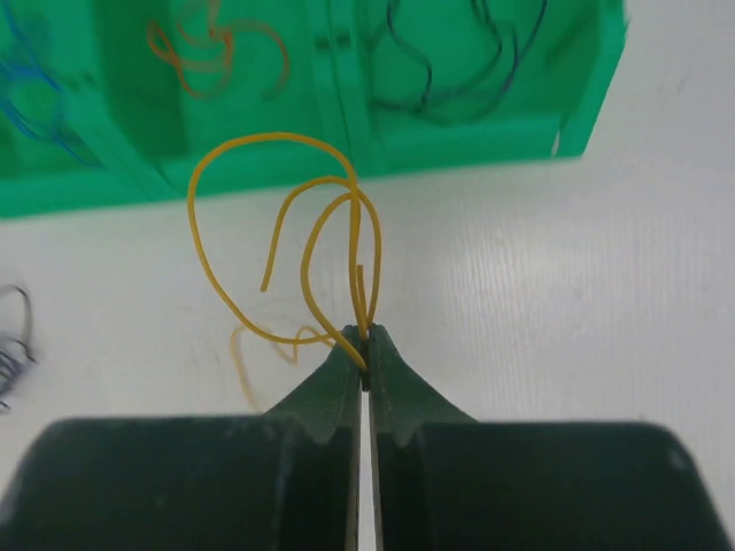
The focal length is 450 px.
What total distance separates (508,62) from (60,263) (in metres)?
0.313

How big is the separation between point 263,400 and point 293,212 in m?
0.124

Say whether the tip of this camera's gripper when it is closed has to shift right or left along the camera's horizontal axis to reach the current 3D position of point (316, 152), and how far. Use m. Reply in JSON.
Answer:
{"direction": "left", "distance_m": 0.026}

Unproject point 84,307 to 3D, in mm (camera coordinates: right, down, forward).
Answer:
(-194, 17, 303)

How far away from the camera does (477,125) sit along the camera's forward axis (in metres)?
0.224

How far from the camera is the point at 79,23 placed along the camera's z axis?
0.204 meters

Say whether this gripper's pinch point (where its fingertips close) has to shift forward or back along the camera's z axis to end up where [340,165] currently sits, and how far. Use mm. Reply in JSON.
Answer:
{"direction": "forward", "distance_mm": 93}

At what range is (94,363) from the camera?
0.306 metres

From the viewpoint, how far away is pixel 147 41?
0.807 feet

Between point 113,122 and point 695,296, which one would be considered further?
point 695,296

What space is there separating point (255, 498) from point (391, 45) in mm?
276

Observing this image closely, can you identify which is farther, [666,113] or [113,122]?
[666,113]

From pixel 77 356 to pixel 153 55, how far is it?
20.4 cm

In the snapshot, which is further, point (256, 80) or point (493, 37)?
point (256, 80)

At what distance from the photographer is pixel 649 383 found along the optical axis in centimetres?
26.6

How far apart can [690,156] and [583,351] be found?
0.416 ft

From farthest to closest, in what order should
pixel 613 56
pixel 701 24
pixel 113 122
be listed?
pixel 701 24
pixel 113 122
pixel 613 56

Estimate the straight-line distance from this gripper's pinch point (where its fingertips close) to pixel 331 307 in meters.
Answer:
0.136

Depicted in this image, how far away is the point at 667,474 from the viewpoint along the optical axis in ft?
0.101

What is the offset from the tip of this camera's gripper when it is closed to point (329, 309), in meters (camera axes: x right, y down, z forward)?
(-0.024, 0.000, 0.135)

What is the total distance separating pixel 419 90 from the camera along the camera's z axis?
0.260 m

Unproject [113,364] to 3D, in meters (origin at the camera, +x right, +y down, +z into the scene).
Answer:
(-0.175, 0.057, 0.304)

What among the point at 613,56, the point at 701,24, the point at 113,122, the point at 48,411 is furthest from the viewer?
the point at 48,411

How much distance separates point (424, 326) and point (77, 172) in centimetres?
21.9

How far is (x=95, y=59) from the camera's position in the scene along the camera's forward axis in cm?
20.5

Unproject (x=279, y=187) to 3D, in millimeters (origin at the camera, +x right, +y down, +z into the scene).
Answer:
(-56, -59, 281)

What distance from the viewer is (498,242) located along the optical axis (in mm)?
269
